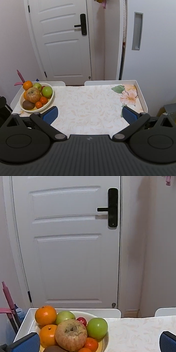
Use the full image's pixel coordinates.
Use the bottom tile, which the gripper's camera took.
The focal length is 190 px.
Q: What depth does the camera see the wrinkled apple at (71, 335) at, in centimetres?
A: 38.8 centimetres
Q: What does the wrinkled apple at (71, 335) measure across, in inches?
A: 2.8 inches
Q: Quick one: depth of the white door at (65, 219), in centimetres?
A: 123.7 centimetres
